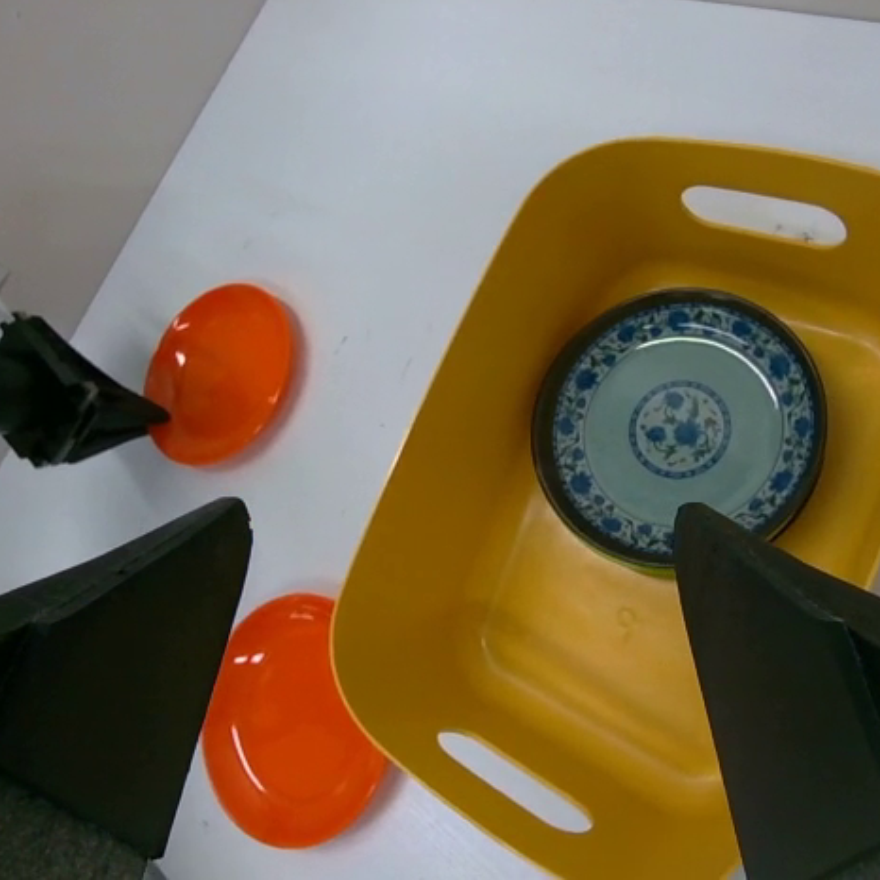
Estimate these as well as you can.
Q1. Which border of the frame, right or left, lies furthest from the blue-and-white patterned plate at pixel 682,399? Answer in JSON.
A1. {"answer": "left"}

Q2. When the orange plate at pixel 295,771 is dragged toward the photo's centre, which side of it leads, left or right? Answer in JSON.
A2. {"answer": "right"}

